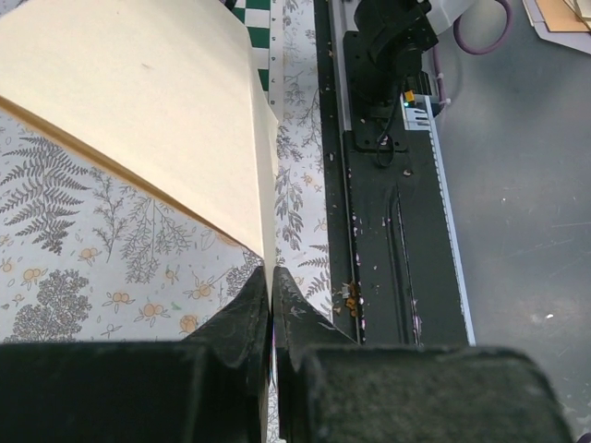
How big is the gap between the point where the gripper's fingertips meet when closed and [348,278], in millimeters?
332

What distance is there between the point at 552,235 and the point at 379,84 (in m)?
0.293

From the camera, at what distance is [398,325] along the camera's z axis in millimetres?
444

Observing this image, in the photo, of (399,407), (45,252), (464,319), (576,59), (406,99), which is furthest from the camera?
(576,59)

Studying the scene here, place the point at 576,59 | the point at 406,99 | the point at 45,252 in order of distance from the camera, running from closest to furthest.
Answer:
the point at 45,252 → the point at 406,99 → the point at 576,59

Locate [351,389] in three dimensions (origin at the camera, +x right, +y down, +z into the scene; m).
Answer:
(0.004, 0.013, 0.031)

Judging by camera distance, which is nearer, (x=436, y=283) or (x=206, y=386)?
(x=206, y=386)

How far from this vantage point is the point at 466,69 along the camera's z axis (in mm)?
604

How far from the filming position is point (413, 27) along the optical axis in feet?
1.378

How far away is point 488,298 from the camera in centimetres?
47.1

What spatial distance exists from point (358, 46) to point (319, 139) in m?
0.161

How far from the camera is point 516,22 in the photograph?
25.94 inches

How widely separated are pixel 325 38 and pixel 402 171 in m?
0.235

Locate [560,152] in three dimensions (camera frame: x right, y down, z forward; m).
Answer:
(0.371, -0.097, 0.571)

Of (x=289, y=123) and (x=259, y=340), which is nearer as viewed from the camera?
(x=259, y=340)

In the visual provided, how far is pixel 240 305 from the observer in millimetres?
100

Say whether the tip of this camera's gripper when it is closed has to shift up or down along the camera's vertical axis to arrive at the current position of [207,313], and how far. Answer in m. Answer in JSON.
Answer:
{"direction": "down", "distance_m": 0.077}

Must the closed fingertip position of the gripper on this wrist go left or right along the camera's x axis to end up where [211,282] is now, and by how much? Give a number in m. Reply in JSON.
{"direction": "left", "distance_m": 0.084}

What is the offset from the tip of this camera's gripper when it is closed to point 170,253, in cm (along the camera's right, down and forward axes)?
(-13.0, 1.5, 28.5)

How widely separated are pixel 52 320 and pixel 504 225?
535 millimetres

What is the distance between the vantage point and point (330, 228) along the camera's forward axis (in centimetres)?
48.7

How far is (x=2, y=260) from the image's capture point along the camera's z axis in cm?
40.2

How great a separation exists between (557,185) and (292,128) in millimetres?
367

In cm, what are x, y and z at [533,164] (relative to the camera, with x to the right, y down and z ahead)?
(32.5, -7.8, 55.5)

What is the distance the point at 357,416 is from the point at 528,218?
1.882 ft

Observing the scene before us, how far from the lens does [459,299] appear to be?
46.4 centimetres
